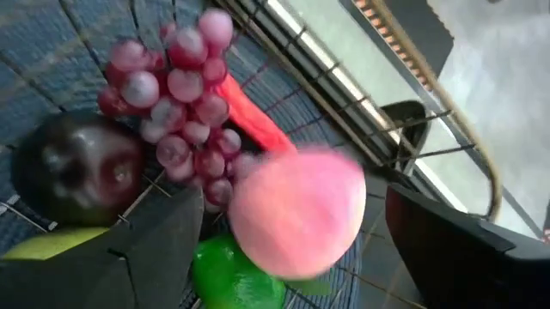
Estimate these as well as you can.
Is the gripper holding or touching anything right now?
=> A blurred pink, rounded item sits between its dark jaws, though it isn't clear whether they are touching it.
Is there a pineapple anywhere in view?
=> No, there is no pineapple in view.
Along the viewing direction, how far away is the blurred pink peach near x=296, y=213?
=> approx. 143 millimetres
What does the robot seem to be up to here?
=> It seems to be moving produce into or out of a wire basket.
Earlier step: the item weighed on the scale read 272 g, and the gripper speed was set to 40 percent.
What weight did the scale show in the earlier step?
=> The scale showed 272 g.
